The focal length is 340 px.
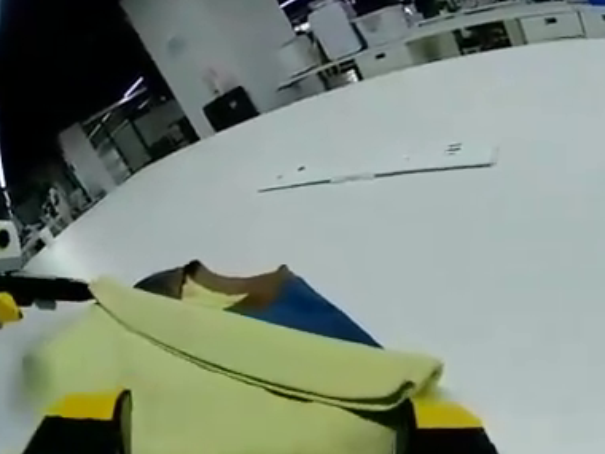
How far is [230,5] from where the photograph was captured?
8.211 feet

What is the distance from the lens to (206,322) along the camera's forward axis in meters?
0.21

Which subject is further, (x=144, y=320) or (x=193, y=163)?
(x=193, y=163)

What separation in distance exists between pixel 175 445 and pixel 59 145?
6.07 meters

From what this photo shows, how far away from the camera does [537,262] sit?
15.4 centimetres

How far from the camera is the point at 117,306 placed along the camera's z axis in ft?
0.91

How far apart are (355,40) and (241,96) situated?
40.28 inches

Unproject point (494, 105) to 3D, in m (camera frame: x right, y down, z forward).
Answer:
(0.237, -0.146, 0.343)

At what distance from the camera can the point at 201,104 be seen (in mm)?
2921

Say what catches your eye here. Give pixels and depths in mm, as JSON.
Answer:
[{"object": "garment", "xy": [225, 453], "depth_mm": 122}, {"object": "sheet", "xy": [376, 169], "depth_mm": 334}]

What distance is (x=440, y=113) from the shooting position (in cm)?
39.0

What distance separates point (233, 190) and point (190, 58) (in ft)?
9.12

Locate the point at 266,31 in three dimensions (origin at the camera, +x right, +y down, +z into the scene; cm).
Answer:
(-28.1, -184.0, 276.1)

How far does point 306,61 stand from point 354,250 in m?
2.50

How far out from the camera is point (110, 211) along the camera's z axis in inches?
38.38

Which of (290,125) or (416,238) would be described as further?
(290,125)

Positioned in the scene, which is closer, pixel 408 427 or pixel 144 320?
pixel 408 427

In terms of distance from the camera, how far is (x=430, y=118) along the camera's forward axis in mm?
390
